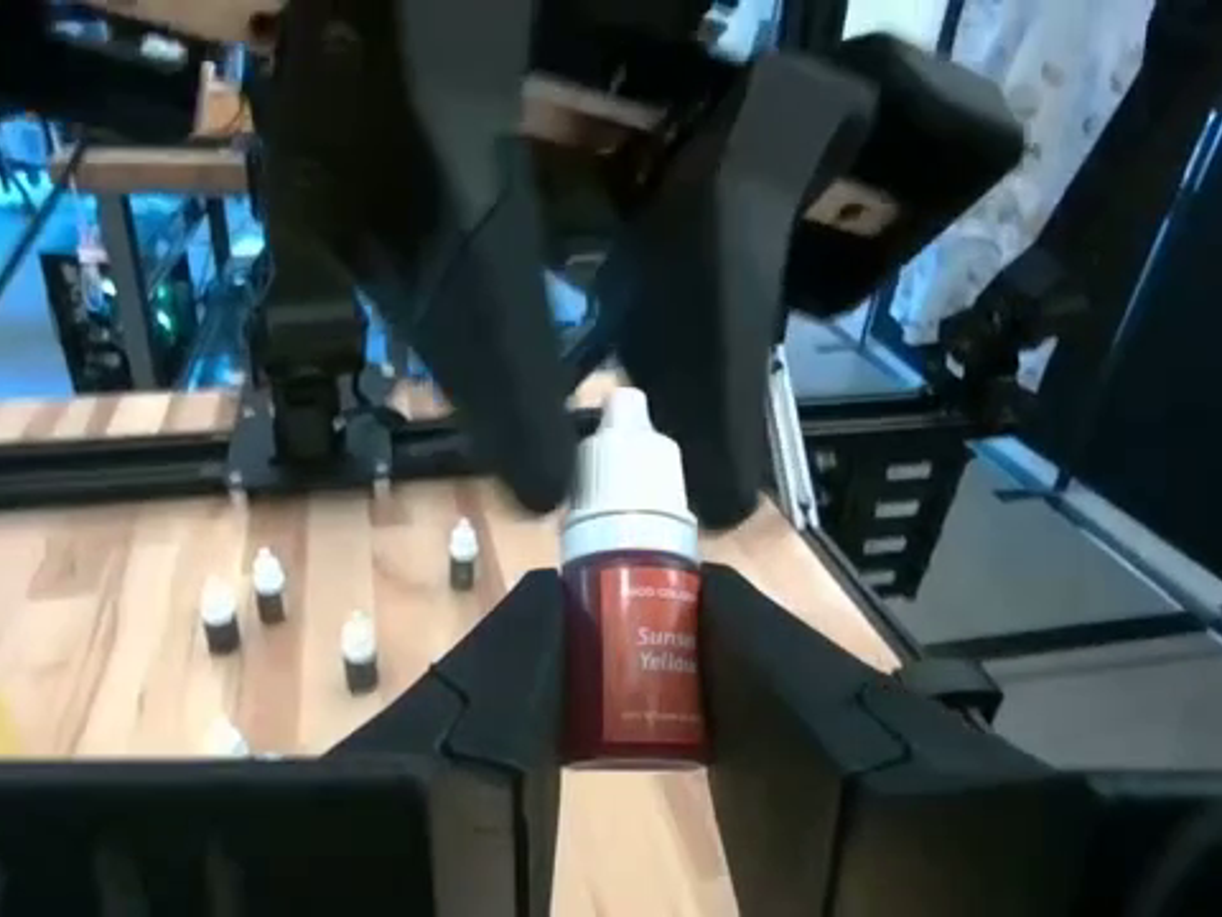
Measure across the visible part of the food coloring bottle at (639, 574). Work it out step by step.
Actual size ≈ 1.7 cm
Edge pixels: (561, 576), (698, 574)
Size in the image = √((698 − 561)² + (576 − 574)²) = 137 px
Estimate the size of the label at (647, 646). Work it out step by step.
Actual size ≈ 2.0 cm
Edge pixels: (645, 568), (651, 741)
Size in the image = √((651 − 645)² + (741 − 568)²) = 173 px
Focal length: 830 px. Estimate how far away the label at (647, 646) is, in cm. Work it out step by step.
Distance = focal length × actual size ÷ size in the image = 830 × 2.0 ÷ 173 = 9.6 cm
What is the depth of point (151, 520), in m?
0.605
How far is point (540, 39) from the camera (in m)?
0.140
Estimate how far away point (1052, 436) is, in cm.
247.8
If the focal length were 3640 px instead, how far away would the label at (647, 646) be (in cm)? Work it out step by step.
Distance = focal length × actual size ÷ size in the image = 3640 × 2.0 ÷ 173 = 42.1 cm
